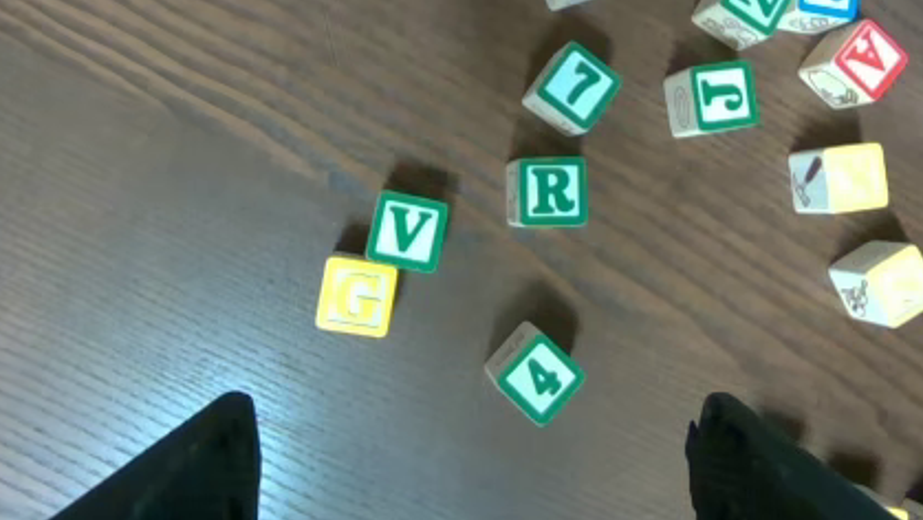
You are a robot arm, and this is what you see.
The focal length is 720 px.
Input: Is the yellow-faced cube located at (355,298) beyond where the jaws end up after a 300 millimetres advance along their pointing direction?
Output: No
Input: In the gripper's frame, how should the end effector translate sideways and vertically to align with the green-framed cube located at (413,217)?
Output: Left by 24 millimetres / down by 76 millimetres
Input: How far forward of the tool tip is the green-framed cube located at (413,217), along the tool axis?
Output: ~196 millimetres
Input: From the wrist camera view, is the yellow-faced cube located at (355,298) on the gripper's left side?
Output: Yes
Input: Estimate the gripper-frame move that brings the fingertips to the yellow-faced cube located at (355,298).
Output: Left by 47 millimetres / down by 104 millimetres / forward by 177 millimetres
